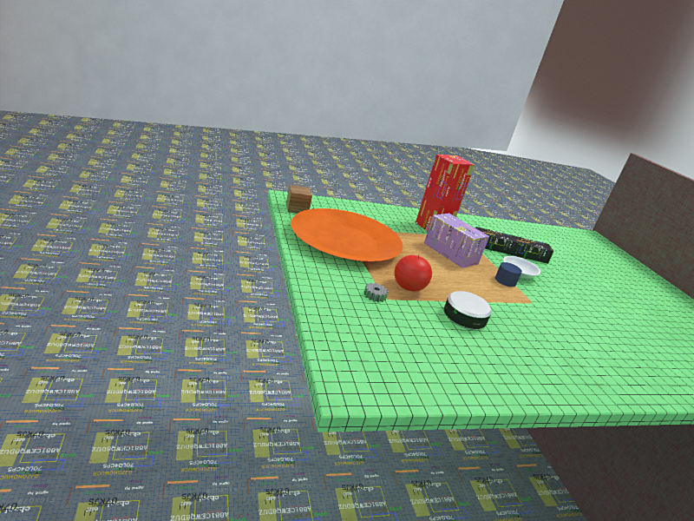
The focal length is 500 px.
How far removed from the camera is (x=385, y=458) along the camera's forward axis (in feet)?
5.234

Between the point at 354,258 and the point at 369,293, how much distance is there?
0.123 meters

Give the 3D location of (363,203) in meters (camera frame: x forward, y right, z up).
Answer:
(1.368, 0.047, 0.157)

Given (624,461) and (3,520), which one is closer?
(3,520)

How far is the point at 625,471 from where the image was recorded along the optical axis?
144.1 cm

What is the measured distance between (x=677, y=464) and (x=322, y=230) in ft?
3.637

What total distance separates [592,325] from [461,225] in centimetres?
35.3

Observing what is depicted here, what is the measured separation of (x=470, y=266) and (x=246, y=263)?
5.042 feet

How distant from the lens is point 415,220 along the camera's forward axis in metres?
1.323

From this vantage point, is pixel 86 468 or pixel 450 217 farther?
pixel 86 468

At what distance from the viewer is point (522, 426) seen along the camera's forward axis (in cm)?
75.2

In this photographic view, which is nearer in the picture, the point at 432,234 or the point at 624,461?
the point at 432,234

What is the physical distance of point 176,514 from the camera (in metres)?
1.282

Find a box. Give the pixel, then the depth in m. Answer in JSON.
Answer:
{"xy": [444, 188], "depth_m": 1.226}

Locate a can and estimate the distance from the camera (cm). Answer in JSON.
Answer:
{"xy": [467, 310], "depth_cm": 90.2}

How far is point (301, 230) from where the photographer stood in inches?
43.00

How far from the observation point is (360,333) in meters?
0.827

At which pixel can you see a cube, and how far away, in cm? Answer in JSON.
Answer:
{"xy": [298, 199], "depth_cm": 118.8}

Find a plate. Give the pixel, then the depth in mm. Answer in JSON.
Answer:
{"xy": [347, 234], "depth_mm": 1151}

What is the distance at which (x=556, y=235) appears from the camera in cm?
149.3

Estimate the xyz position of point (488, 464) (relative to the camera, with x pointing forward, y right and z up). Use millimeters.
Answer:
(1670, 478, -686)
